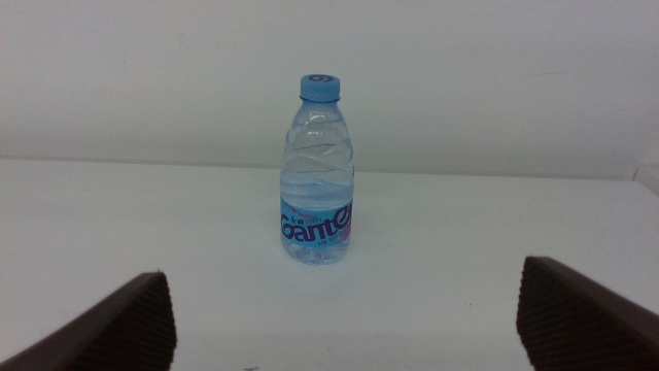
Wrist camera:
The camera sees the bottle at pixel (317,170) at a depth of thirty-nine centimetres.
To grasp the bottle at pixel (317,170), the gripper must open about six centimetres.
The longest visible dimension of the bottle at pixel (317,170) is seventeen centimetres.
